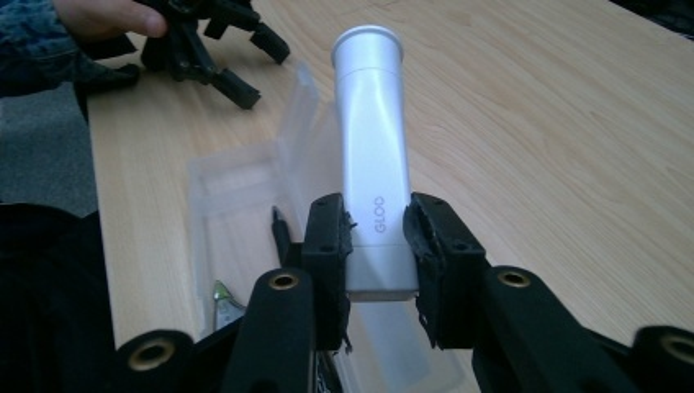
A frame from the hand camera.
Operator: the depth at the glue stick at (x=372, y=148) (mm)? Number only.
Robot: 117
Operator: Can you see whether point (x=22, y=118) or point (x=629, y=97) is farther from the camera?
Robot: point (x=22, y=118)
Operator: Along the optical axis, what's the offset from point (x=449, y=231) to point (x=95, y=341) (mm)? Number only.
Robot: 164
